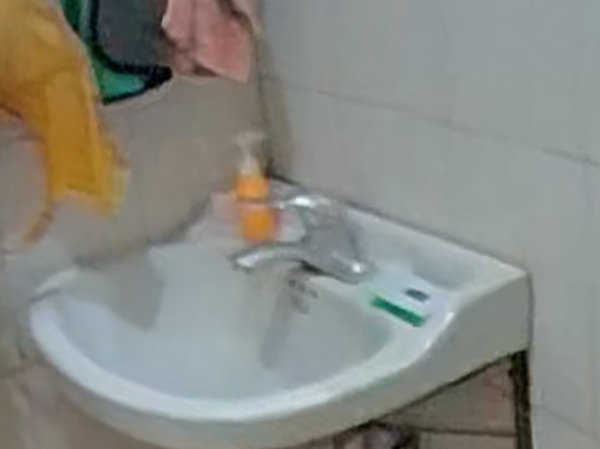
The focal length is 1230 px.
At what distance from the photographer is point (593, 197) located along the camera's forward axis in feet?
3.979

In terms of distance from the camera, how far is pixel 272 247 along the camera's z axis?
1513 millimetres

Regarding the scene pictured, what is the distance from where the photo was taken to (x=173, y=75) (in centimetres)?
152.8

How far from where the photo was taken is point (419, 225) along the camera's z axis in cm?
142.3

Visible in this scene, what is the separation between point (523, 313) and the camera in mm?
1313

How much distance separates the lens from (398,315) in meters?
1.396

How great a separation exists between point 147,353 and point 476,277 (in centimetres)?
47.1

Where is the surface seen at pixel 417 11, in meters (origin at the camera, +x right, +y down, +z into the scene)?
(0.130, -0.239, 1.376)

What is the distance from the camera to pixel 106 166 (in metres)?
1.414

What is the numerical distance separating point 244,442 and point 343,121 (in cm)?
45.1

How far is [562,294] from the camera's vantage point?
1.262 meters

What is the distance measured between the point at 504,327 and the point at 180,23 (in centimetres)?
52.5

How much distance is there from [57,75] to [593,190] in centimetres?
60.8

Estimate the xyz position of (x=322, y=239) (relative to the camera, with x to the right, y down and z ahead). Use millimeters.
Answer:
(26, 17, 1492)

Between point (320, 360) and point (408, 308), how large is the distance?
160mm

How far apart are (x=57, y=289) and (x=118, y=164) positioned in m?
0.233

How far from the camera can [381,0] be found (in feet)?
4.621

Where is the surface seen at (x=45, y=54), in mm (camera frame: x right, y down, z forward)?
(-296, -198, 1400)
